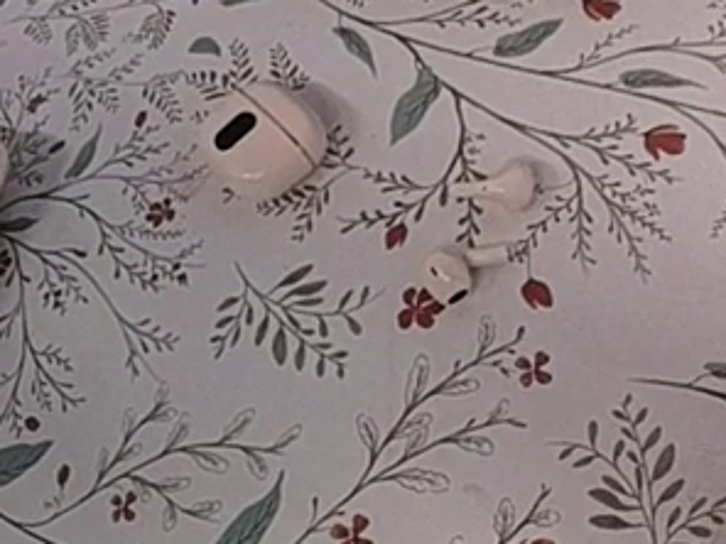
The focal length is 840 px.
Operator: Work out how far pixel (589, 520) is from the camera's viewpoint. Answer in mm.
Robot: That's 225mm.
Operator: So how far is pixel (109, 447) from pixel (344, 351) in mm?
Robot: My estimate is 95mm.
Operator: Distance between pixel (317, 111) and pixel (710, 268) please
Answer in mm.
Robot: That's roughly 170mm.
Operator: camera to pixel (724, 295) distance pls
Answer in mm.
Robot: Around 246mm.
Operator: From where this photo was taken, how far away is pixel (109, 447) in mm?
Robot: It's about 292mm away.
Operator: Between pixel (474, 209) and pixel (710, 268), which is at greater depth?
Robot: That's pixel (474, 209).
